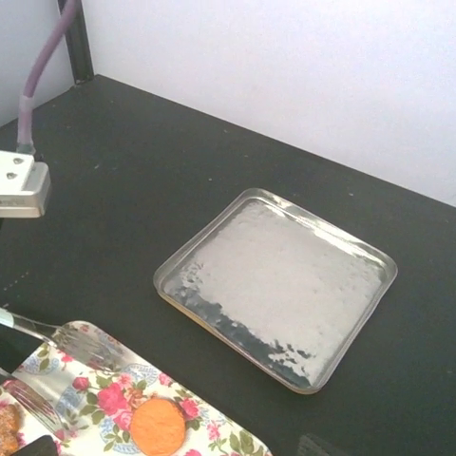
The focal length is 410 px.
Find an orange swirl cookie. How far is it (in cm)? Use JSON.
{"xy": [156, 423], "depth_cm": 31.4}
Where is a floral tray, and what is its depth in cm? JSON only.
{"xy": [95, 398], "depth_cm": 33.5}
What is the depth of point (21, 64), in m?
0.689
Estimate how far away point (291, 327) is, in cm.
37.3
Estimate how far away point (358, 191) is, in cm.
50.3
